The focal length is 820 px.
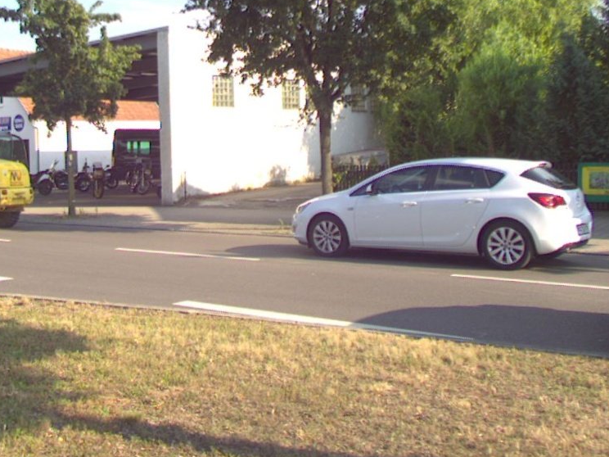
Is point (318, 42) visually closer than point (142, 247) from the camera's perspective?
No

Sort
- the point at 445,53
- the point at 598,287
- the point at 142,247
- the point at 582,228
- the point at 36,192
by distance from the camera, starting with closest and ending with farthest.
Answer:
the point at 598,287, the point at 582,228, the point at 142,247, the point at 445,53, the point at 36,192

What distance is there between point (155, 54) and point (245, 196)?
6.41 meters

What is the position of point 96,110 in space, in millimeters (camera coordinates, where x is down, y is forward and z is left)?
(-3009, 20855, 5454)

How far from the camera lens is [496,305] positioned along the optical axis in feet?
28.0

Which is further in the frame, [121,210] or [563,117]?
[121,210]

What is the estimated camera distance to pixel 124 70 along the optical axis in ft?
67.7

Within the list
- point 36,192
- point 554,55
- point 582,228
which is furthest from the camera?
point 554,55

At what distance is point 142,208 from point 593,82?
13.1 m

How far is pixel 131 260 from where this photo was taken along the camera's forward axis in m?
12.4

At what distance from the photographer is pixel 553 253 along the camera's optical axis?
36.0ft

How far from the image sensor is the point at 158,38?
77.3 feet

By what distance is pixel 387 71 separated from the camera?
15.5 m

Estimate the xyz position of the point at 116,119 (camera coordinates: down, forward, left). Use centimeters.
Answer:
(-279, 2119, 499)

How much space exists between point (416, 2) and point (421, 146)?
330 inches

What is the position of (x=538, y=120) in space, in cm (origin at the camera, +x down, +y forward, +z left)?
(-238, 1930, -518)

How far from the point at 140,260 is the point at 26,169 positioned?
6485mm

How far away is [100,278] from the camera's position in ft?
34.6

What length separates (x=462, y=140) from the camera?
932 inches

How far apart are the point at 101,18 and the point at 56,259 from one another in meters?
10.2

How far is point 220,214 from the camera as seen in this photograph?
2197cm

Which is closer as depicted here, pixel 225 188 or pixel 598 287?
pixel 598 287

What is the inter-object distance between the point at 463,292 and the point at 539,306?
1095mm
